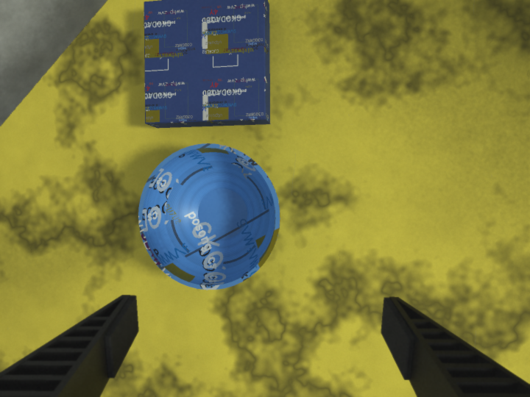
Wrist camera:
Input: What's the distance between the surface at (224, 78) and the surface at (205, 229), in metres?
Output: About 0.123 metres.
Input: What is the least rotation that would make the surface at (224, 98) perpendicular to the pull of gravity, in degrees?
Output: About 0°.
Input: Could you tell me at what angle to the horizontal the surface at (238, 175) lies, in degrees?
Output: About 43°.
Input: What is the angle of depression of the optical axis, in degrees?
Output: About 81°.
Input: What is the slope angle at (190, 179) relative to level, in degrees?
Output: About 44°.
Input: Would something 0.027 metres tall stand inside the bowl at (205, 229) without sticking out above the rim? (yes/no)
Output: Yes.
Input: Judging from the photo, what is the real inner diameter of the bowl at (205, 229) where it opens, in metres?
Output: About 0.101 metres.
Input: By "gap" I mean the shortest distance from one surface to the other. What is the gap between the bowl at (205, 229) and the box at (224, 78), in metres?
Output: About 0.023 metres.
